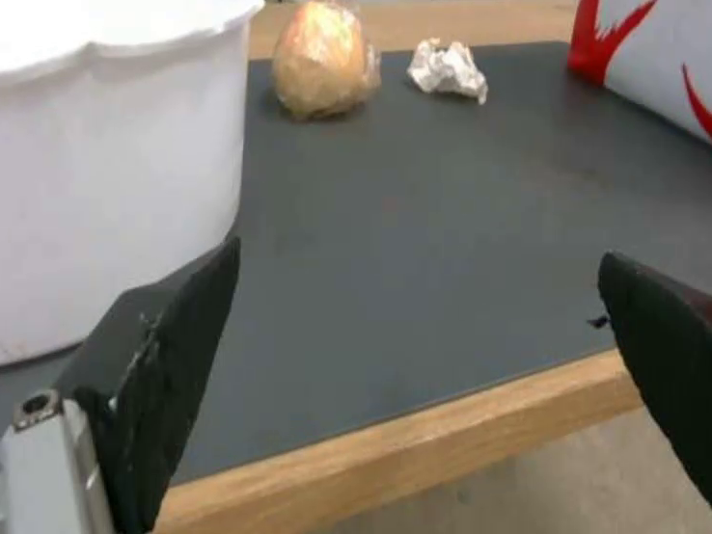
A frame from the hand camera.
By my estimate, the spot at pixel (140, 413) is 3.3 in from the camera.
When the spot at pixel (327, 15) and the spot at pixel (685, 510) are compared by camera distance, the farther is the spot at pixel (685, 510).
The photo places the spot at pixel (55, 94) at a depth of 5.7 in.
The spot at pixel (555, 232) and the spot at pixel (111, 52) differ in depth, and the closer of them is the spot at pixel (111, 52).
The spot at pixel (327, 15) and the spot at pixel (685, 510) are 45.4 in apart.
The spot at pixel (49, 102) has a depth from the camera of 5.7 in.
